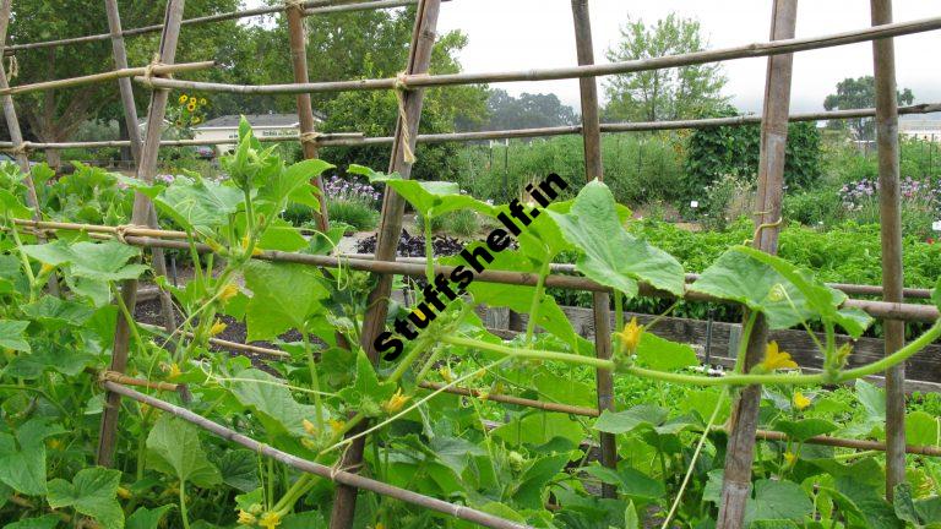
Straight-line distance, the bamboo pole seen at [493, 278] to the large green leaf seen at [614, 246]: sixteen centimetres.
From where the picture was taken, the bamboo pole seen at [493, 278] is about one hundred fifty-three centimetres away.
